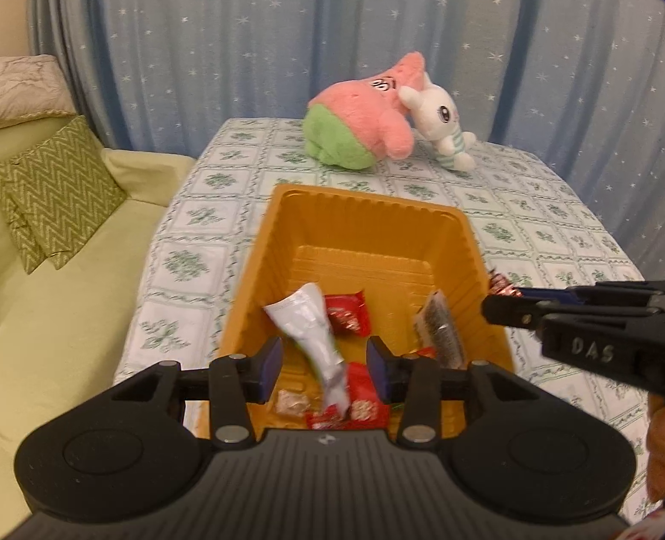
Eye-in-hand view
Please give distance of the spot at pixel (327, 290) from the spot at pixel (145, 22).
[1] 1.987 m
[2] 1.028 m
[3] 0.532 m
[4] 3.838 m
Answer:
2
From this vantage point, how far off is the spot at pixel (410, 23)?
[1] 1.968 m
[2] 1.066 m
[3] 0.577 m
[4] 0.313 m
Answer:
3
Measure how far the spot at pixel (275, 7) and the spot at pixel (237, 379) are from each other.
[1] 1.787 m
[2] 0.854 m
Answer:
2
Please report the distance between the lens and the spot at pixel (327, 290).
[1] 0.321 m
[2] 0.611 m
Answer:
1
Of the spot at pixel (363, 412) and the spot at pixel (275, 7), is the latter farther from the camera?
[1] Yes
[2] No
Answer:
1
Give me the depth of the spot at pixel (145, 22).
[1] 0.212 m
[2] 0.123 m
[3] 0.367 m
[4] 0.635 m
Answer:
4
